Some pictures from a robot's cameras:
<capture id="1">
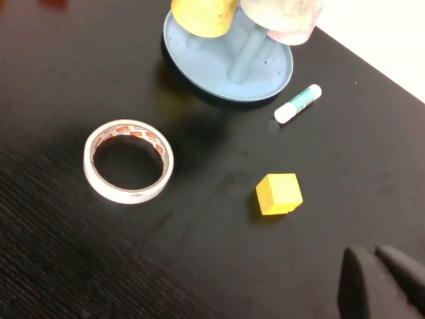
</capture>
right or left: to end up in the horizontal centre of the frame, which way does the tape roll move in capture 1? Right.
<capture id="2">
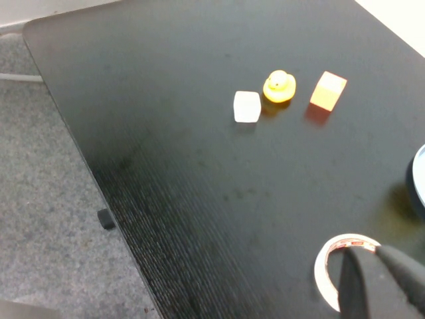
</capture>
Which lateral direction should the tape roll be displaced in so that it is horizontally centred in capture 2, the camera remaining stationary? Left.
